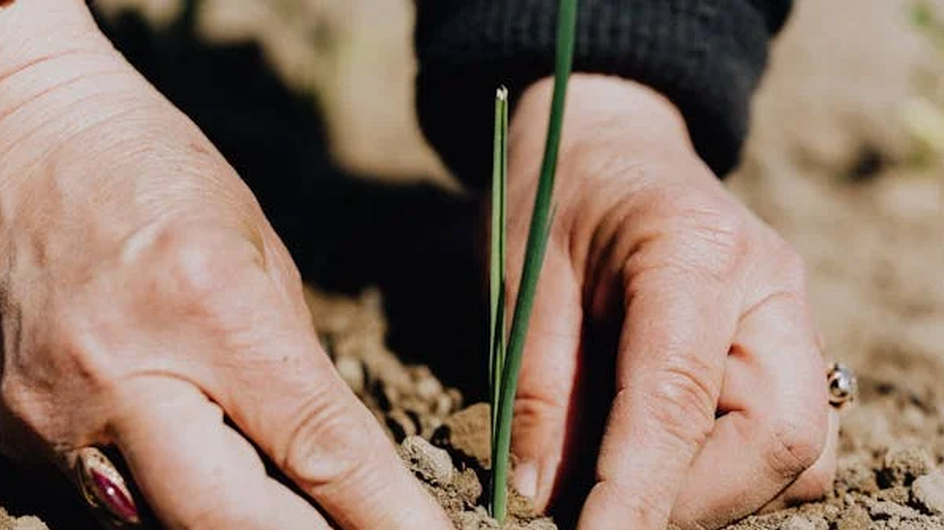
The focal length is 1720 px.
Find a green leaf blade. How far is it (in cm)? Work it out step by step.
Location: (497, 256)
Endpoints: (494, 437), (503, 88)
Size in pixels = sqrt((503 - 494)**2 + (437 - 88)**2) = 349 px
True size ~ 8.1 cm
Depth = focal length * true size / size in pixels = 1720 * 8.1 / 349 = 39.9 cm
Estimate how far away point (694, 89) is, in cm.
53.1
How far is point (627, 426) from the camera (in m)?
0.41
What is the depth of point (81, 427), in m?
0.39
